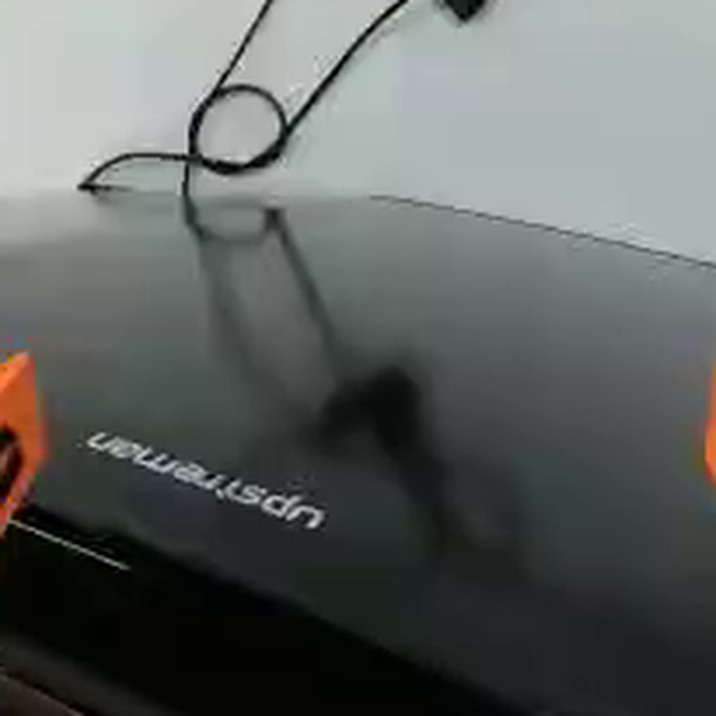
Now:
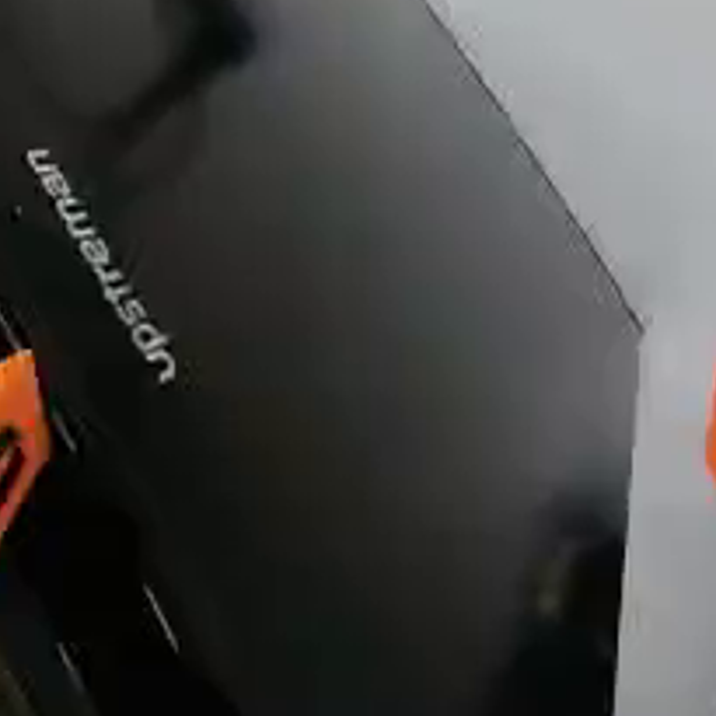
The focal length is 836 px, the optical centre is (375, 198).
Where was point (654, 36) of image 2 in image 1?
[620, 219]
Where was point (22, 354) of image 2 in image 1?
moved
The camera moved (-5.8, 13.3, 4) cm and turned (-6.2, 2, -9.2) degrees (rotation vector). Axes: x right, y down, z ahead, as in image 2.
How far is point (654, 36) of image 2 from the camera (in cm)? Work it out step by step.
Match in image 1: (620, 219)
Lens distortion: small
Corrected for the turn = (620, 219) rotated by (6.2, -2, 9.2) degrees = (590, 165)
Parallax in y = 165 - 36 = 129 px
Pixels from centre = 165 - 198 = -33 px
Depth = (focal length * move down - pixels from centre * move ahead) / parallax = (836 * 13.3 - (-33) * 4) / 129 = (11118.8 - (-132)) / 129 = 11250.8 / 129 = 87.2 cm
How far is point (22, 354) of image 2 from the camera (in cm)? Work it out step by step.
Match in image 1: it moved, so can't triangulate
Depth: about 17.7 cm
